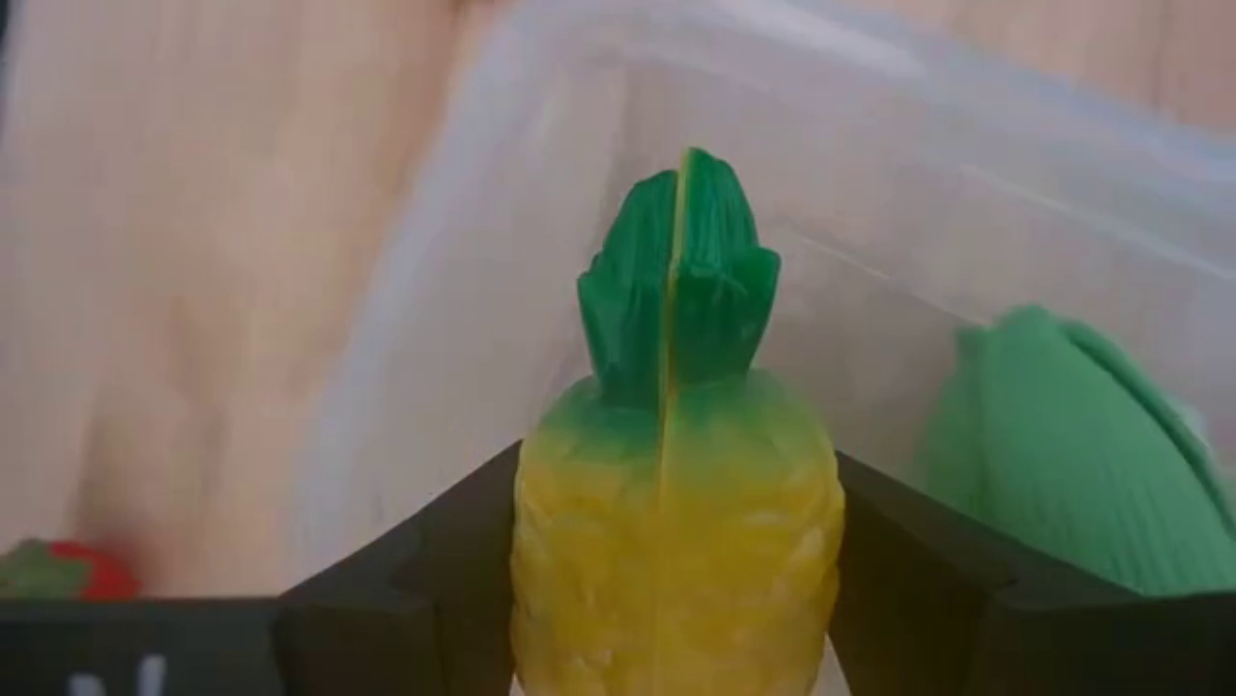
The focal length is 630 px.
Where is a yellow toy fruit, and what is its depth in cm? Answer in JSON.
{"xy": [676, 522], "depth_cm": 6.9}
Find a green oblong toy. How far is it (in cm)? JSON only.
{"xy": [1082, 445], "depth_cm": 9.3}
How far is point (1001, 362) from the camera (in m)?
0.107
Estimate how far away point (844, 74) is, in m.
0.135
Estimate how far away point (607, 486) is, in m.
0.071
